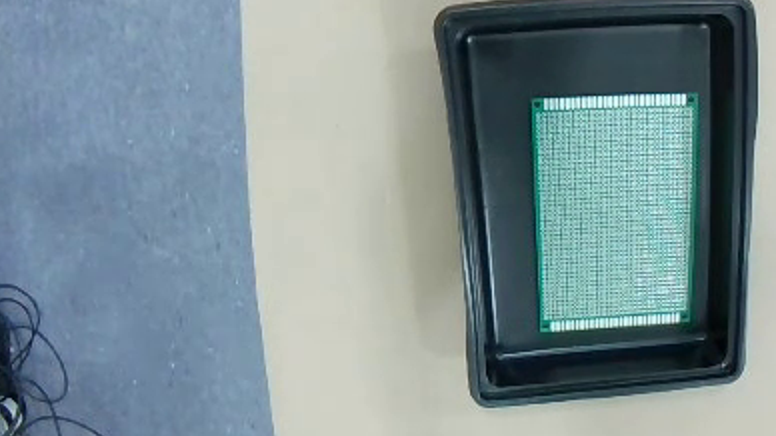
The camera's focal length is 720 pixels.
The true width of the green board at x=615, y=155 is 3.1 inches.
The green board at x=615, y=155 appears at a camera distance of 13.3 inches.
